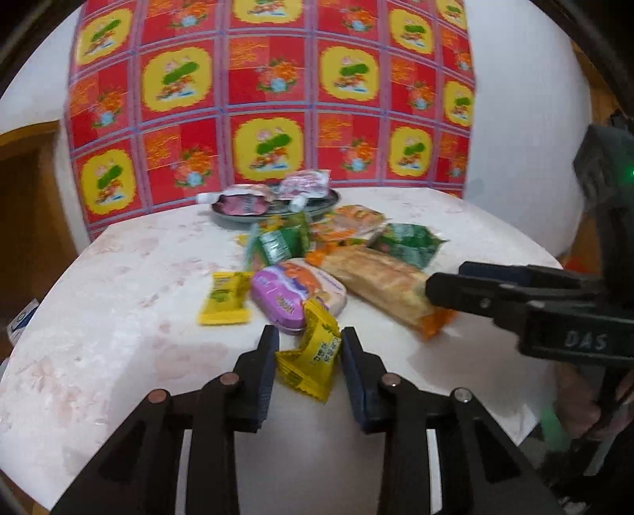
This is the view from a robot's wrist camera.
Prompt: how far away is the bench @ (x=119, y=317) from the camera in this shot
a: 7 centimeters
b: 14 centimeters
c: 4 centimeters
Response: b

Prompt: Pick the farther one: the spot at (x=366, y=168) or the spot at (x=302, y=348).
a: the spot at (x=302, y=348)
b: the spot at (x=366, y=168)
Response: b

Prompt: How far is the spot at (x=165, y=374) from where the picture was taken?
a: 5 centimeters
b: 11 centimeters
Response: b

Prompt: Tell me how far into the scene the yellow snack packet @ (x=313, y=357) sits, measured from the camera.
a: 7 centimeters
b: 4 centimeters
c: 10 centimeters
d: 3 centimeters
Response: c

